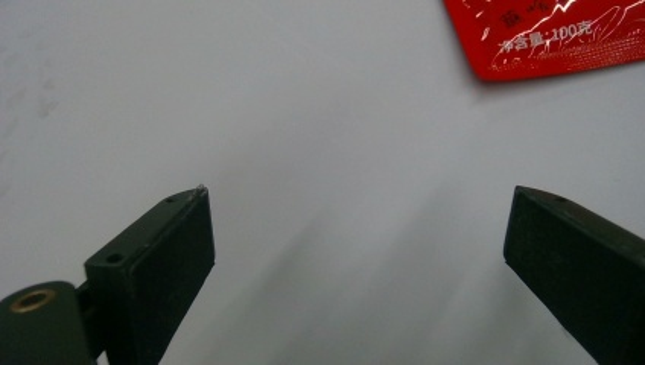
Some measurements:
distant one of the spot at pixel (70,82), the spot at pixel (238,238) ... spot at pixel (70,82)
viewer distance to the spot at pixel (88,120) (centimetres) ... 18
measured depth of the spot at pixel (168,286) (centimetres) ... 7
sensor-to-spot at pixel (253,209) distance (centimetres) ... 14
